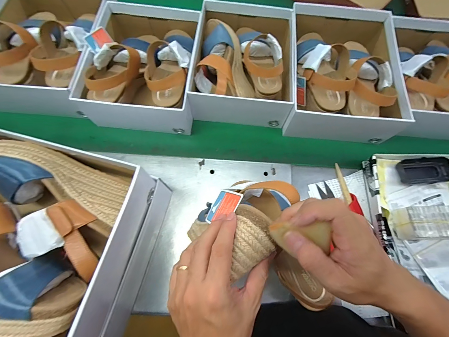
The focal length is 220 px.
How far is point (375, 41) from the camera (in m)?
0.458
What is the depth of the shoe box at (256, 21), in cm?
52.5
